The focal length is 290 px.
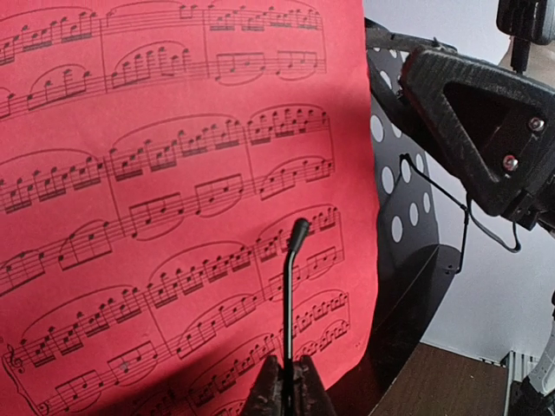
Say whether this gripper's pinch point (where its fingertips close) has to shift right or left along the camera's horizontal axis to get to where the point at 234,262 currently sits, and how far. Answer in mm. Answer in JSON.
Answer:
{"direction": "left", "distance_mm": 20}

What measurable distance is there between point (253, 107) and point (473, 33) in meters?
0.65

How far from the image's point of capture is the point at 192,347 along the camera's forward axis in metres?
0.10

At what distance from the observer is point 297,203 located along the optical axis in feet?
0.42

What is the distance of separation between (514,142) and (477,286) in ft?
2.31

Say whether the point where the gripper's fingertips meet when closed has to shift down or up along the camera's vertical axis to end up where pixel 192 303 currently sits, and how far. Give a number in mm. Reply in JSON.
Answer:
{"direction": "up", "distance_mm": 22}

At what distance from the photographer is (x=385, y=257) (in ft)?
0.71

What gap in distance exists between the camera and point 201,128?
89 mm

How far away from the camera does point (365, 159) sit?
146 millimetres

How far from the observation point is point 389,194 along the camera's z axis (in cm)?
23.0

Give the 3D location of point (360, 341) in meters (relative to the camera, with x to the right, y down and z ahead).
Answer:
(0.049, 0.081, 0.175)

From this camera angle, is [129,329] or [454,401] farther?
[454,401]

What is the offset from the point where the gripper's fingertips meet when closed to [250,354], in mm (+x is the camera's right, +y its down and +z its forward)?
(-16, 8, 26)

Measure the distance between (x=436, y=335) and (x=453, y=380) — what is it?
155 mm

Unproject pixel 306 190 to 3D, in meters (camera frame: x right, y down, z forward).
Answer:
(0.010, -0.012, 0.129)

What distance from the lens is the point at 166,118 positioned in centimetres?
8.1

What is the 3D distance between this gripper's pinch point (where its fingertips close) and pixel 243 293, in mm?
35

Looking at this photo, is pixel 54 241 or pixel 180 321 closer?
pixel 54 241

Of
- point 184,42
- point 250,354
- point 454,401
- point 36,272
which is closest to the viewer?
point 36,272

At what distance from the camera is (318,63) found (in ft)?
0.40

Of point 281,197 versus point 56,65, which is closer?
point 56,65

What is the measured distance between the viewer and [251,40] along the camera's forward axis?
0.10 metres

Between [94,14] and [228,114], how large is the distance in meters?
0.06

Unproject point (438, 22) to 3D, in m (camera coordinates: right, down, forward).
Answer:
(0.342, -0.434, 0.491)

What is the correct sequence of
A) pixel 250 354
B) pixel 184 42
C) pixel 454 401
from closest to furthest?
pixel 184 42
pixel 250 354
pixel 454 401

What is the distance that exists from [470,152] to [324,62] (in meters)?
0.08

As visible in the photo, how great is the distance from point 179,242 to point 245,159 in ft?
0.12
